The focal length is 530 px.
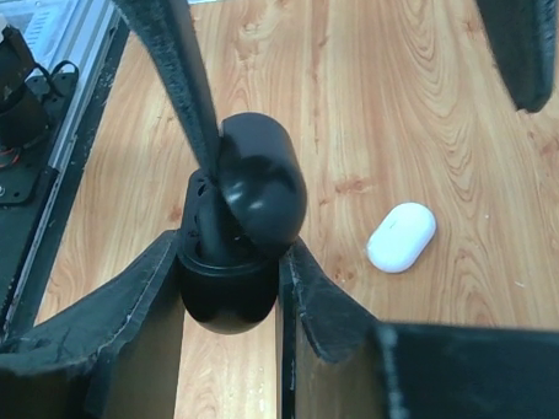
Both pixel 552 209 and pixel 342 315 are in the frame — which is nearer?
pixel 342 315

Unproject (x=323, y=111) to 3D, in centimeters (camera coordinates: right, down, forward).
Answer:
(4.6, -10.4, 55.7)

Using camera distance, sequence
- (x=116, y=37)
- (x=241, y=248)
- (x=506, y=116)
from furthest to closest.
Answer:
(x=116, y=37)
(x=506, y=116)
(x=241, y=248)

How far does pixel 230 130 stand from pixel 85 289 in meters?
0.386

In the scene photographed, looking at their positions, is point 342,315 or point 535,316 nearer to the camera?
point 342,315

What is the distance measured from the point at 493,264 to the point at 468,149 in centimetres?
12.1

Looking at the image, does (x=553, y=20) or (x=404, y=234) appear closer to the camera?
(x=553, y=20)

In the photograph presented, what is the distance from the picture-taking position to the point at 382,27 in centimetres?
61.7

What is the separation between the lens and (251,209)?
11.4 centimetres

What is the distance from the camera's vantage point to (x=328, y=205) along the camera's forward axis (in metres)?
0.490

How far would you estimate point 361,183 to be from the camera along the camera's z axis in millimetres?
499

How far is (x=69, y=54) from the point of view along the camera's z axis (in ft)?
2.226

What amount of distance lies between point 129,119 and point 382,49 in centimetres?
29.9

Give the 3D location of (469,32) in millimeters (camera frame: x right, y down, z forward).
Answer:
(211, -197, 591)

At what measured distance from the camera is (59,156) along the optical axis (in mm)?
578

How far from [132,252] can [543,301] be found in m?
0.348

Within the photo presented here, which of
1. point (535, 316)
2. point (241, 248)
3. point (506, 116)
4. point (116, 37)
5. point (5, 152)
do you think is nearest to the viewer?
point (241, 248)

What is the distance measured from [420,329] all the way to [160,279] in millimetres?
78

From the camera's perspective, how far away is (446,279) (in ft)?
1.427

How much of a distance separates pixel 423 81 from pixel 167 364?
50.7 cm

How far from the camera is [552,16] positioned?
0.397 ft

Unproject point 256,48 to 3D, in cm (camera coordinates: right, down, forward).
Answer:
(-2.9, -19.6, 63.1)

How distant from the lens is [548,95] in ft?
0.427
